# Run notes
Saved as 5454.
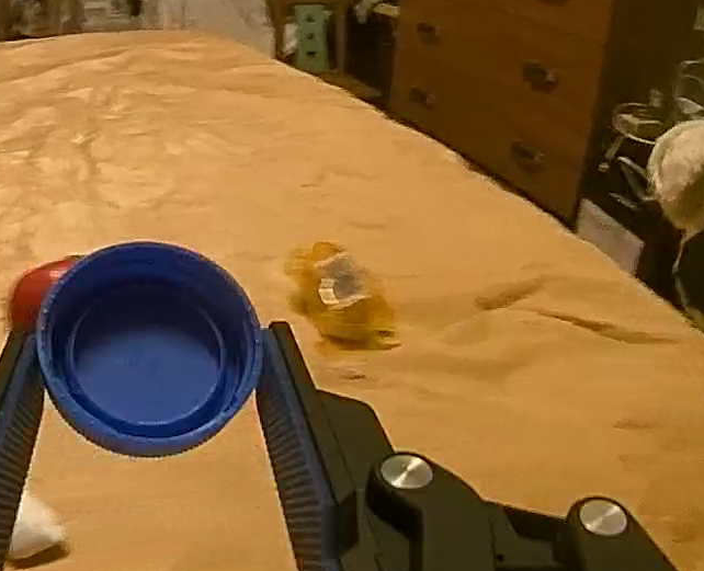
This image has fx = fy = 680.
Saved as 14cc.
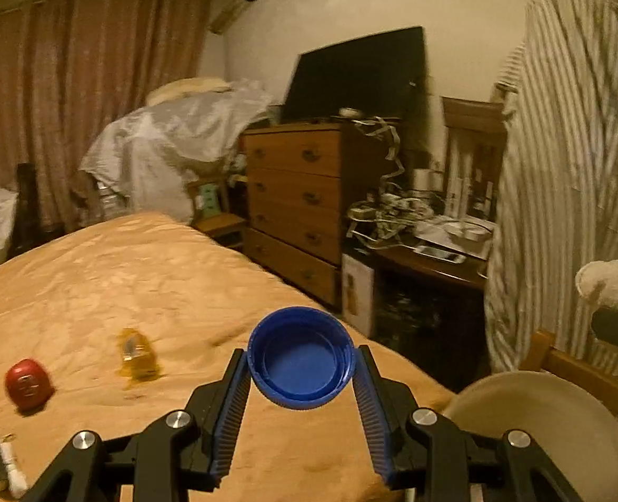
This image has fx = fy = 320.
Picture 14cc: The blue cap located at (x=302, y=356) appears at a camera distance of 0.118m.
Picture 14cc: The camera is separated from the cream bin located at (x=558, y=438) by 0.280m.
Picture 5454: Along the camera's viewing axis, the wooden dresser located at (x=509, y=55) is 1.467m out.
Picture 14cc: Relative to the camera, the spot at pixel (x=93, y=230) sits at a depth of 1.088m.
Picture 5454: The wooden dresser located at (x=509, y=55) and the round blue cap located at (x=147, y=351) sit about 1.508m from each other.
